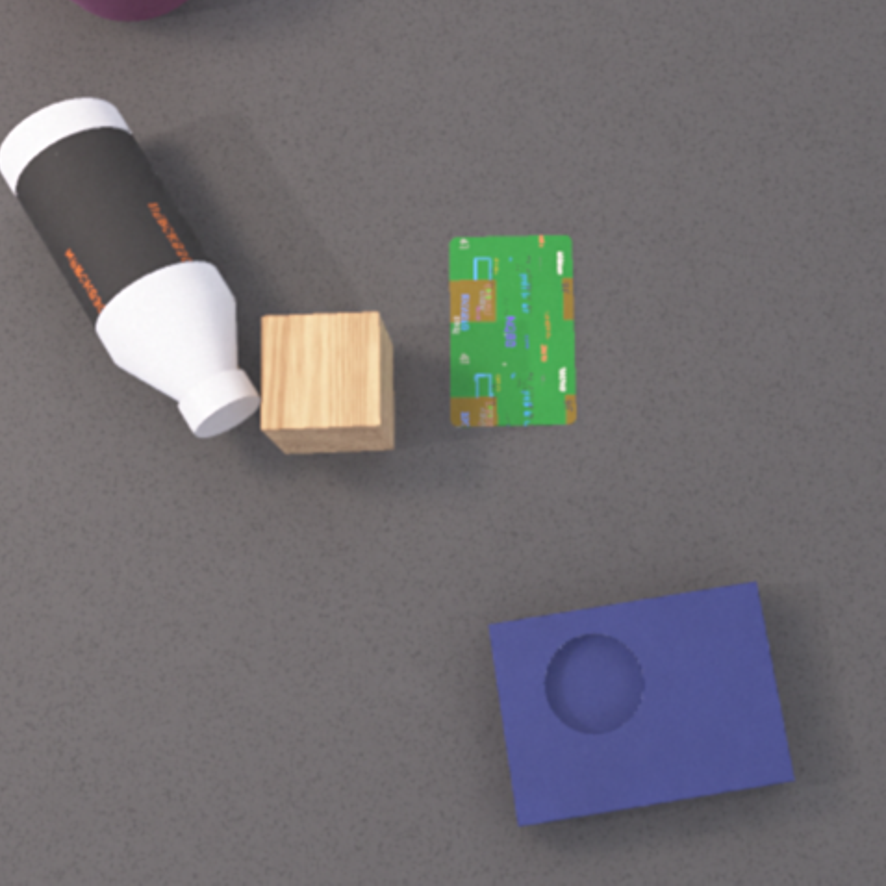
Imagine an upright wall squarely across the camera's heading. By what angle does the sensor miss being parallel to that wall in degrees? 77
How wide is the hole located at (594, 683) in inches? 1.6
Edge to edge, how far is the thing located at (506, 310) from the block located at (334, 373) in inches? 1.0
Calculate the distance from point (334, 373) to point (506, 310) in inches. 3.6
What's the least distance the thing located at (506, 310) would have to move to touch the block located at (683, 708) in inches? 3.2
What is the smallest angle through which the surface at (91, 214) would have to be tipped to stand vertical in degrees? 86
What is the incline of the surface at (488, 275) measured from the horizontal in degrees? 0
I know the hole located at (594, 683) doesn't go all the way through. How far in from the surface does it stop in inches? 0.2
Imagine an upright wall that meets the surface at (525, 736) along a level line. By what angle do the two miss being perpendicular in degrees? 0
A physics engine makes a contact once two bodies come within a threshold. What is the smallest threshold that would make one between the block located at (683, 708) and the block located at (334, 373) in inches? 3.4
